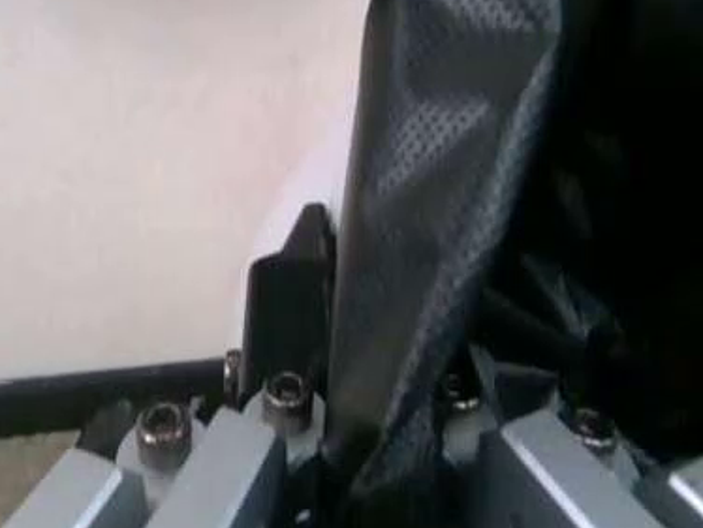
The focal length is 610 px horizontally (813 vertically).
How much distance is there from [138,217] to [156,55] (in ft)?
0.362

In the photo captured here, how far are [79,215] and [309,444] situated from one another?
0.437 m

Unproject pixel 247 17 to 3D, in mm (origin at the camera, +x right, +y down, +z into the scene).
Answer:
(-80, -142, 459)

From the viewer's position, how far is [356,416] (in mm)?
91

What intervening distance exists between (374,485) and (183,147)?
0.431 metres

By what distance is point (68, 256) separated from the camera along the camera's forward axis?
48.5cm

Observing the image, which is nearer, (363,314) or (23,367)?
(363,314)

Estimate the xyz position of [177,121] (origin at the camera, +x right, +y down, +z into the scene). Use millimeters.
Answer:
(-139, -86, 474)

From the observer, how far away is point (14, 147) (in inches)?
16.67

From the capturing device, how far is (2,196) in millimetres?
435

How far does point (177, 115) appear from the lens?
471 millimetres

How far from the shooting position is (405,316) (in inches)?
3.48

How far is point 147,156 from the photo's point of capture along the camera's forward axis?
1.561 ft

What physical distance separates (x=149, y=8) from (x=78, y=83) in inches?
2.63

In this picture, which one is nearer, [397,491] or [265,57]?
[397,491]

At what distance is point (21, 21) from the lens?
386 millimetres
